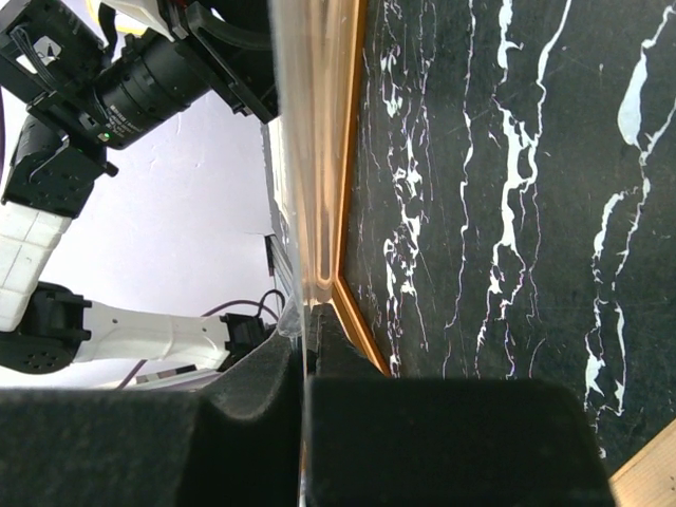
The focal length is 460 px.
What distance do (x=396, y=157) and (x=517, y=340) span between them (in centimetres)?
15.1

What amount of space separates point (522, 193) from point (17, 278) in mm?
460

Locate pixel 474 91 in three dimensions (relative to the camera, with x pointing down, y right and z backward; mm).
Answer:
(-78, 66, -222)

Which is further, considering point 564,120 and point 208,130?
point 208,130

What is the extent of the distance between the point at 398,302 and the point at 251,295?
2.383ft

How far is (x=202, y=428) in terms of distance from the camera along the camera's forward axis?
0.117ft

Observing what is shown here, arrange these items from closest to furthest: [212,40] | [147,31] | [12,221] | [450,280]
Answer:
[450,280], [212,40], [147,31], [12,221]

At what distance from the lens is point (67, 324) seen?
1.721 ft

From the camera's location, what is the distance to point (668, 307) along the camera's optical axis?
147 millimetres

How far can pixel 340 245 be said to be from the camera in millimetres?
472

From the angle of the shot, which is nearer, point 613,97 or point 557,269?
point 613,97

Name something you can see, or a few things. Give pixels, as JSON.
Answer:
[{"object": "thin clear pane", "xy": [314, 160]}]

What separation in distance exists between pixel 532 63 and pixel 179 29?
23.4 centimetres

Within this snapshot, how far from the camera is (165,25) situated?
1.008 feet

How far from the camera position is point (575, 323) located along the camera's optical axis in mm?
186

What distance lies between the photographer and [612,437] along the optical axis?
177mm

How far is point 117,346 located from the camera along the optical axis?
1.875ft

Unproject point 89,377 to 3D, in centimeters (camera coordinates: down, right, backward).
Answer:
(25.3, -50.7, -91.9)
